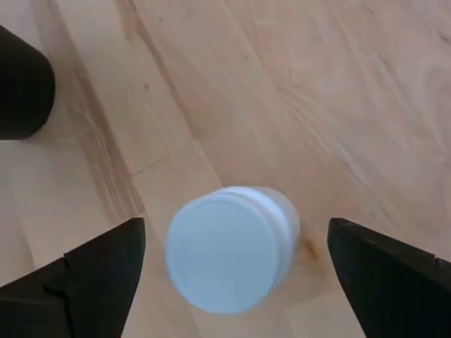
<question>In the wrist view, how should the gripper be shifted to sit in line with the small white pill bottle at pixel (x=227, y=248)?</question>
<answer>Before approaching the small white pill bottle at pixel (x=227, y=248), the arm must first move 3 mm to the left and 2 mm down.</answer>
